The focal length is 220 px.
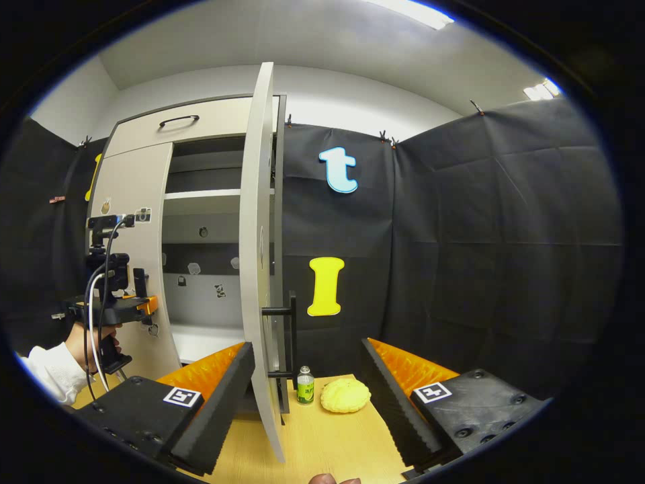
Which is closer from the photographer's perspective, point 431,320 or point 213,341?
point 213,341

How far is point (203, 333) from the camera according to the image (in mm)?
551

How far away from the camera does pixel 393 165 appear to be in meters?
1.06

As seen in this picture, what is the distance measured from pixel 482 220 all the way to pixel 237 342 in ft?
3.16

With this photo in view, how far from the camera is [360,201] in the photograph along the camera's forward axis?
995mm

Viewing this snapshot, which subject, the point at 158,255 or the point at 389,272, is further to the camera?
the point at 389,272

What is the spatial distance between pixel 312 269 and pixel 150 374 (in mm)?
778

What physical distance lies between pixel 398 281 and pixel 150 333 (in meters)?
1.01

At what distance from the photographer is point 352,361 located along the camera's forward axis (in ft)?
3.27

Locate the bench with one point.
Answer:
(329, 444)

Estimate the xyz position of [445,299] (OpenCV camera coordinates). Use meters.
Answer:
(0.519, 0.265, 0.769)

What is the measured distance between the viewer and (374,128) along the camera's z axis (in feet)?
3.60

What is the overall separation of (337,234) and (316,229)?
0.335 feet

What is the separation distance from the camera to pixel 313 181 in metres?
0.93

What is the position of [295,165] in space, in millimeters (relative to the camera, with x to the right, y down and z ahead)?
(-114, -392, 913)

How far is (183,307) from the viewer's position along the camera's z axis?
0.62 metres

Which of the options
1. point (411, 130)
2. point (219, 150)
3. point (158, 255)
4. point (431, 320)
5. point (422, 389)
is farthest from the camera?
point (411, 130)

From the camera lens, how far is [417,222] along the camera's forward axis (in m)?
0.93
